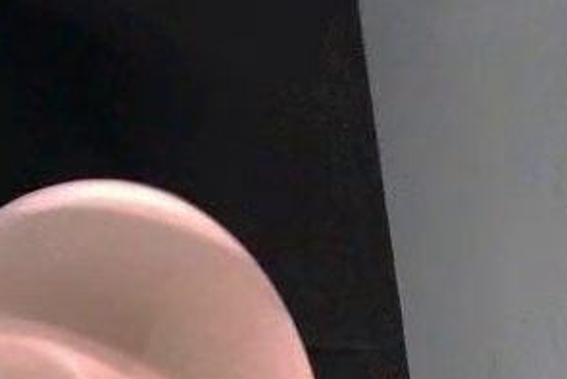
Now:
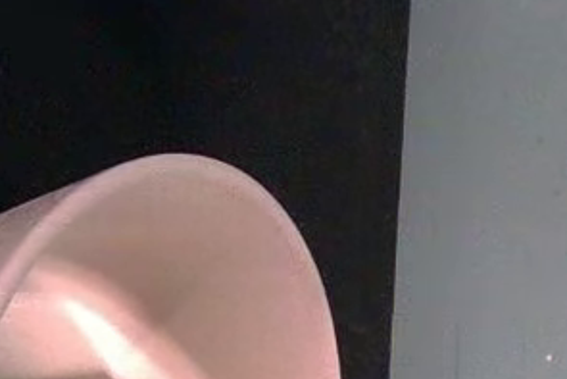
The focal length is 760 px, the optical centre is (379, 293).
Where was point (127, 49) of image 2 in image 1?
[73, 116]
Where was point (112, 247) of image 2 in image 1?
[67, 286]
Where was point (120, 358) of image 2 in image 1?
out of view
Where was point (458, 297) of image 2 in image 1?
[483, 307]
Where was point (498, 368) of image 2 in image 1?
[537, 368]
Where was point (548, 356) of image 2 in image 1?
out of view
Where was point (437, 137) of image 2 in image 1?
[431, 158]
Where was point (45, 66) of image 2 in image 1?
out of view
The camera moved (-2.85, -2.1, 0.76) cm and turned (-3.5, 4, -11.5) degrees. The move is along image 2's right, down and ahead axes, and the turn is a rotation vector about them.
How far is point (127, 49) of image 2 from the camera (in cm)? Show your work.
In image 1: (73, 116)
Lens distortion: small
With the camera's turn undone = (73, 116) rotated by (3.5, -4, 11.5) degrees = (52, -6)
Parallax in x = 52 - 127 = -75 px
Pixels from centre = 52 - 379 = -327 px
Depth = (focal length * move right - pixels from centre * move ahead) / parallax = (760 * (-2.85) - (-327) * 0.76) / (-75) = (-2166 - (-248.52)) / (-75) = -1917.48 / (-75) = 25.6 cm
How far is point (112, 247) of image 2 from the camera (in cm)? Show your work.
In image 1: (67, 286)
Lens distortion: small
With the camera's turn undone = (67, 286) rotated by (3.5, -4, 11.5) degrees = (14, 169)
Parallax in x = 14 - 112 = -98 px
Pixels from centre = 14 - 379 = -365 px
Depth = (focal length * move right - pixels from centre * move ahead) / parallax = (760 * (-2.85) - (-365) * 0.76) / (-98) = (-2166 - (-277.4)) / (-98) = -1888.6 / (-98) = 19.3 cm
